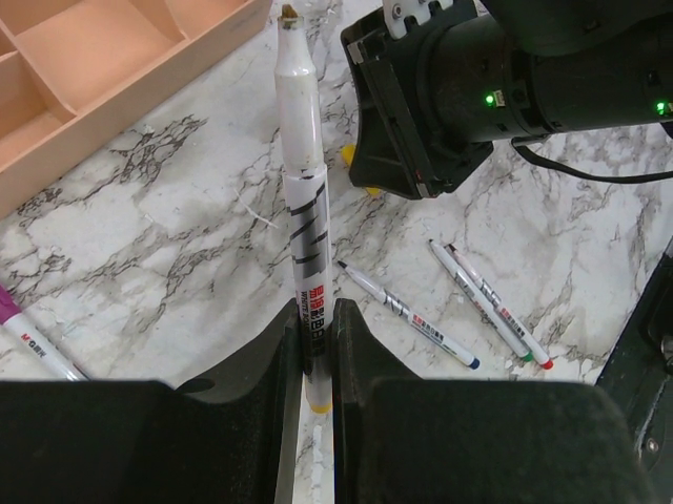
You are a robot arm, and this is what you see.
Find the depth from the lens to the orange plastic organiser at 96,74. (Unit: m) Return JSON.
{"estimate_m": 0.233}
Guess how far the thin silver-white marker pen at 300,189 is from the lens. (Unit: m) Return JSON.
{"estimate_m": 0.088}
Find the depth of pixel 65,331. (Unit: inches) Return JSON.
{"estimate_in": 8.9}
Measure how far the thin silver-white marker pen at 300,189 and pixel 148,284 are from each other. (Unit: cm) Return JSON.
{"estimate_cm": 19.2}
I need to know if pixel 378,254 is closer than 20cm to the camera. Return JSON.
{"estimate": false}
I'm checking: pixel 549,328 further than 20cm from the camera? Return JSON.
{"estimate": true}
